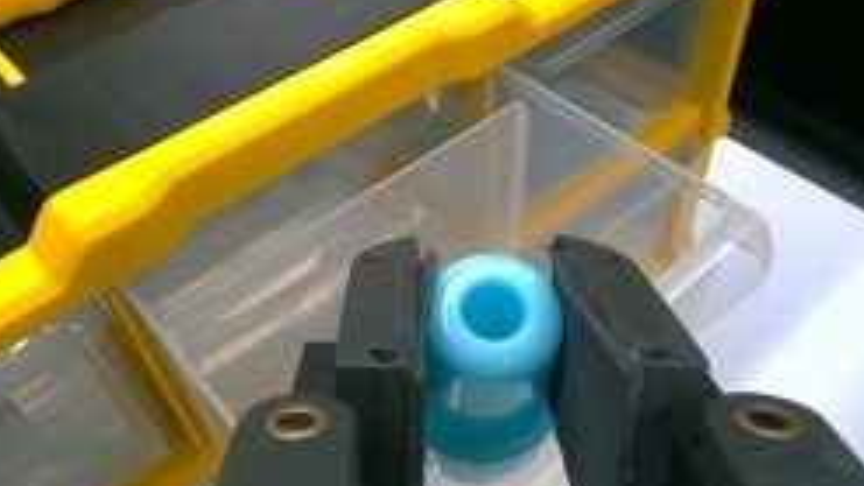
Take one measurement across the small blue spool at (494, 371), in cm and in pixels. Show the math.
Physical size ≈ 2.8 cm
Opposite edges: (494, 253), (494, 477)
Size in pixels = 477 - 253 = 224 px
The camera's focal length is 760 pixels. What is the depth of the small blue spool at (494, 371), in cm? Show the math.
Depth = focal length · physical size / size in pixels = 760 · 2.8 / 224 = 9.5 cm
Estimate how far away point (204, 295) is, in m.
0.18
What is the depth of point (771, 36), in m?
1.27
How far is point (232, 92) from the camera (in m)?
0.18
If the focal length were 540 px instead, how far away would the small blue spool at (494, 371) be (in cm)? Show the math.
Depth = focal length · physical size / size in pixels = 540 · 2.8 / 224 = 6.8 cm
